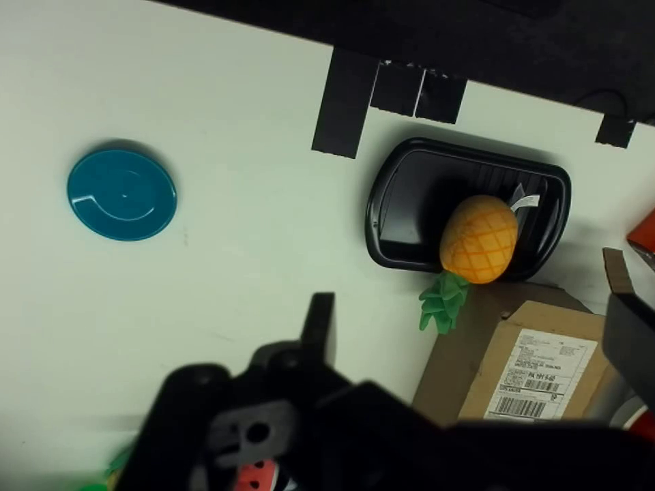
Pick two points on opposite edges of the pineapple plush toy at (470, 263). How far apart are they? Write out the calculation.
Actual size ~ 16.8 cm
Edge pixels: (444, 333), (495, 197)
Size in the image = sqrt((495 - 444)**2 + (333 - 197)**2) = 145 px
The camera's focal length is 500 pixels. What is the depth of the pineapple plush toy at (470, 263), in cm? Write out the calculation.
Depth = focal length * actual size / size in the image = 500 * 16.8 / 145 = 57.9 cm
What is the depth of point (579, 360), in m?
0.592
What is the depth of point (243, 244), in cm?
56.2
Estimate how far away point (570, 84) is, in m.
1.423
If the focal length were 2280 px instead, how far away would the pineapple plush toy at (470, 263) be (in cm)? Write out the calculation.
Depth = focal length * actual size / size in the image = 2280 * 16.8 / 145 = 264.2 cm
